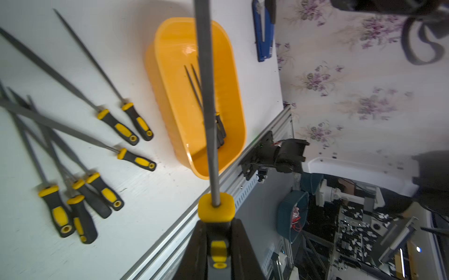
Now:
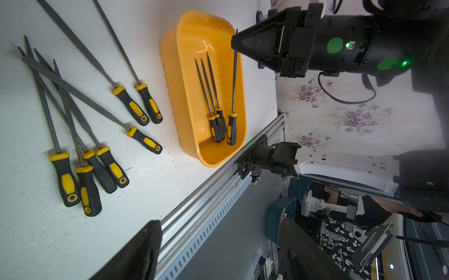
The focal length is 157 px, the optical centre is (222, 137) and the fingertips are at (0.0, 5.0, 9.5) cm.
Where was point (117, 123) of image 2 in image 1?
[105, 148]
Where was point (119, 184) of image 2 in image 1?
[114, 208]
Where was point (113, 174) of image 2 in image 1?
[106, 200]
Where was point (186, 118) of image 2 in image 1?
[177, 133]
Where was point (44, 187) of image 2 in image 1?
[37, 222]
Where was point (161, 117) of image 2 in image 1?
[151, 134]
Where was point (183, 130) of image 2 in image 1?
[176, 143]
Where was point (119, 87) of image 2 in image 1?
[103, 111]
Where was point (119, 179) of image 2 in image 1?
[113, 203]
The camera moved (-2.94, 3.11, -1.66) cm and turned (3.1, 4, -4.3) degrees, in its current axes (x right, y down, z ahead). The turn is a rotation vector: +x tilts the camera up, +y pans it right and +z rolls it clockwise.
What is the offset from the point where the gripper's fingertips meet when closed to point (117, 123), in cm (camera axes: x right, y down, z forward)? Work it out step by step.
In image 1: (105, 148)
Lens distortion: small
With the camera's turn undone = (105, 148) rotated by (-3.1, -4, 4.3) degrees = (86, 148)
Disparity in x = 86 - 117 = -31 px
Pixels from centre = 86 - 222 = -136 px
Depth = (focal length * move right - pixels from centre * move ahead) / disparity = (157 * (-2.94) - (-136) * (-1.66)) / (-31) = (-461.58 - 225.76) / (-31) = -687.34 / (-31) = 22.2 cm
Right of the camera ~ -14.7 cm
Down from the camera ~ -1.9 cm
From the fingertips = (right, down, depth) - fingertips = (-14.7, -1.9, 22.2) - (0.0, 5.0, 9.5) = (-14.7, -6.9, 12.7) cm
Between the fingers? no
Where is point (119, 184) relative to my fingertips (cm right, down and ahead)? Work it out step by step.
In image 1: (114, 208)
Lens distortion: small
With the camera's turn undone = (114, 208) rotated by (-3.1, -4, 4.3) degrees = (88, 213)
Disparity in x = 88 - 119 = -31 px
Pixels from centre = 88 - 222 = -134 px
Depth = (focal length * move right - pixels from centre * move ahead) / disparity = (157 * (-2.94) - (-134) * (-1.66)) / (-31) = (-461.58 - 222.44) / (-31) = -684.02 / (-31) = 22.1 cm
Right of the camera ~ -14.4 cm
Down from the camera ~ 6.2 cm
From the fingertips = (right, down, depth) - fingertips = (-14.4, 6.2, 22.1) - (0.0, 5.0, 9.5) = (-14.4, 1.2, 12.6) cm
Between the fingers? no
